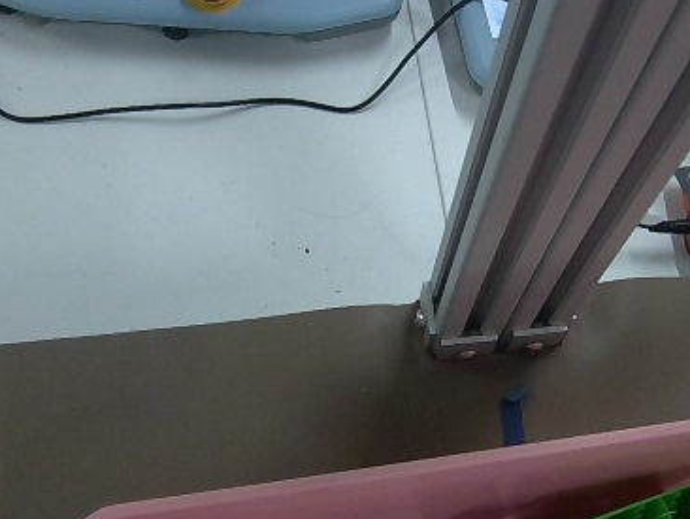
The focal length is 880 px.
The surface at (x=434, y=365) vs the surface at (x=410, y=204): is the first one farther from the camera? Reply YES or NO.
NO
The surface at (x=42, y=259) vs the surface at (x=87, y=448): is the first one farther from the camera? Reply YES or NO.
YES
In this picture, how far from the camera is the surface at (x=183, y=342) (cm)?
The depth of the surface at (x=183, y=342) is 41.1 cm.
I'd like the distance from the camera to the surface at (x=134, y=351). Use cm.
Along the camera's viewing axis, the surface at (x=134, y=351) is 40.9 cm out.
